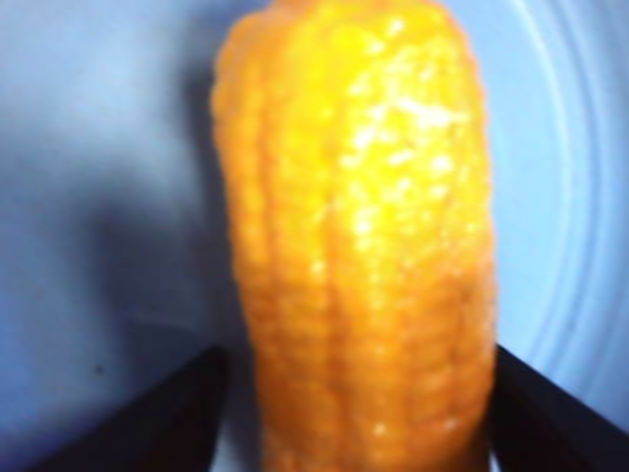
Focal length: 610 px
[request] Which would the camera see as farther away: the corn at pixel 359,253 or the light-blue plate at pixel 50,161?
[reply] the light-blue plate
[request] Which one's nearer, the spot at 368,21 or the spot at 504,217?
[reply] the spot at 368,21
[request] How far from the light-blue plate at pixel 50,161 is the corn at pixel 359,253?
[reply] ~65mm
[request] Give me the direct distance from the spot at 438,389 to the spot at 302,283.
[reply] ~27mm
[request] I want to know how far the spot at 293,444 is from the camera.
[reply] ~103mm
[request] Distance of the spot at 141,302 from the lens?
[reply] ~128mm
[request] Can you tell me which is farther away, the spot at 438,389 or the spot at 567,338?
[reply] the spot at 567,338
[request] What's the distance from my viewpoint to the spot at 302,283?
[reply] ~91mm
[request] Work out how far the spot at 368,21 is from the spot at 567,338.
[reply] ~127mm
